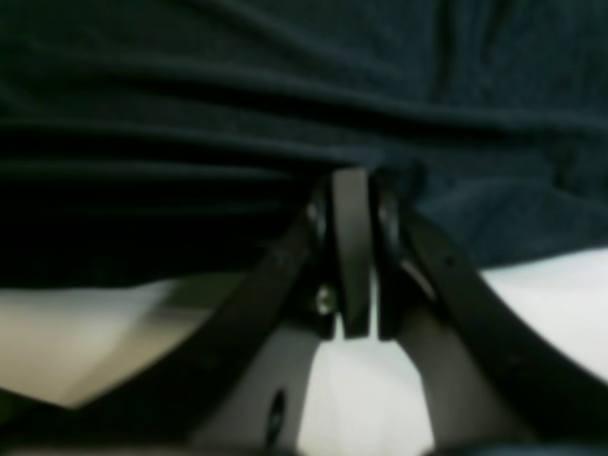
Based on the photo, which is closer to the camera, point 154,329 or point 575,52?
point 575,52

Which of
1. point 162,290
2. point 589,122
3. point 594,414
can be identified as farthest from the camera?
point 162,290

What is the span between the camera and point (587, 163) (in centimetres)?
13.9

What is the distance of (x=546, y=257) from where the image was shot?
139 mm

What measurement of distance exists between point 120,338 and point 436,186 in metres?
0.17

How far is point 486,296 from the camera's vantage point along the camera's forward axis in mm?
67

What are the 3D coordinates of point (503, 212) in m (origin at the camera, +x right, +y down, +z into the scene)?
(0.077, -0.006, 0.142)

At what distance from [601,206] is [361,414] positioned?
0.13 meters

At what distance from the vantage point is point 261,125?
0.586 ft

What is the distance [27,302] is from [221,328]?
0.20 m

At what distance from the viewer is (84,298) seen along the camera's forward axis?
0.21m

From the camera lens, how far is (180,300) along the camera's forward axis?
194 millimetres

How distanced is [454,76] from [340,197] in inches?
3.75

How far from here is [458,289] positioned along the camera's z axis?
7.0cm

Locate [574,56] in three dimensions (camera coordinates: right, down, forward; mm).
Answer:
(111, -71, 148)

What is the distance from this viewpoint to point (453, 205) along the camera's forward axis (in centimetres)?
14.4

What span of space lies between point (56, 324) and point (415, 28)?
0.22 meters

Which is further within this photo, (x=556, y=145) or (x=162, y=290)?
(x=162, y=290)

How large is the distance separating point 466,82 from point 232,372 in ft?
0.49

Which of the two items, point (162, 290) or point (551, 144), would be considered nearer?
point (551, 144)

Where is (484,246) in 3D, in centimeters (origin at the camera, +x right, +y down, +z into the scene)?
(6.9, 0.7, 14.3)

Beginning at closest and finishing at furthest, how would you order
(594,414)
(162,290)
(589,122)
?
(594,414) → (589,122) → (162,290)

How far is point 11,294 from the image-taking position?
22.6 cm
